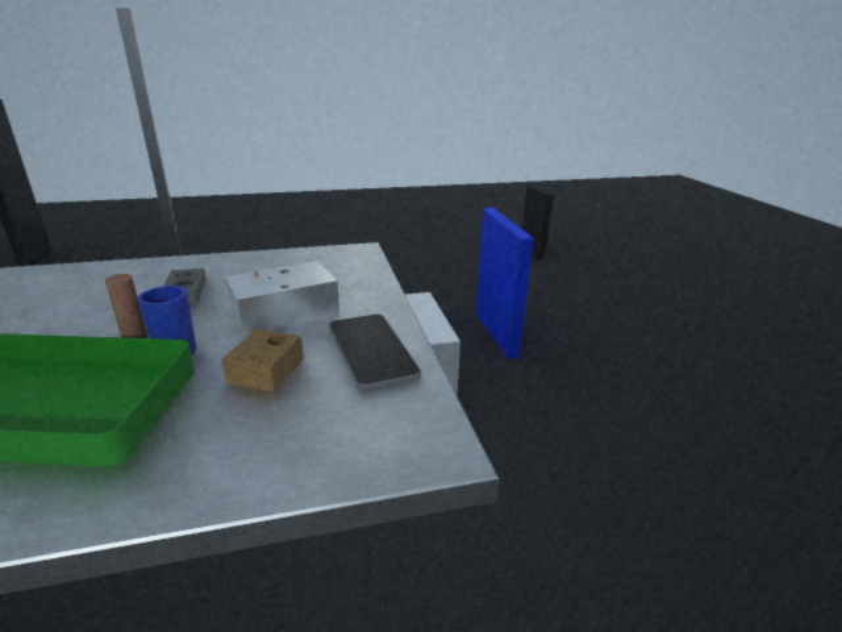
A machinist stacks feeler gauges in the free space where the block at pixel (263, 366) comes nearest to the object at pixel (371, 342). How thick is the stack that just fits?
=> Roughly 4 cm.
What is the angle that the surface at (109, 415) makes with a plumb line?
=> Roughly 90 deg.
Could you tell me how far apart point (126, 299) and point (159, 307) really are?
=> Roughly 5 cm.
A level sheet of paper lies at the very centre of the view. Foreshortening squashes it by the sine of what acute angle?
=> Roughly 28 deg.
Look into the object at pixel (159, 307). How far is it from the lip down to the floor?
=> Roughly 6 cm.
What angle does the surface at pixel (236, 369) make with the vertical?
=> Roughly 0 deg.
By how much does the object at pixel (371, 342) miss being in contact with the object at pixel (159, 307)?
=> Roughly 15 cm.
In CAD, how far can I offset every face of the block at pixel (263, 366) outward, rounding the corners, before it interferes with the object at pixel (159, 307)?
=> Roughly 7 cm.
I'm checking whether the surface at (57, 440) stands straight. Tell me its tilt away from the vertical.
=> Roughly 2 deg.
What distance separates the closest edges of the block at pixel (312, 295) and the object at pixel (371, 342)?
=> Roughly 2 cm.
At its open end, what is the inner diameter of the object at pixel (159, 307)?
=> Roughly 4 cm.
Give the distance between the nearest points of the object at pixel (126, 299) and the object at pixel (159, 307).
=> Roughly 1 cm.
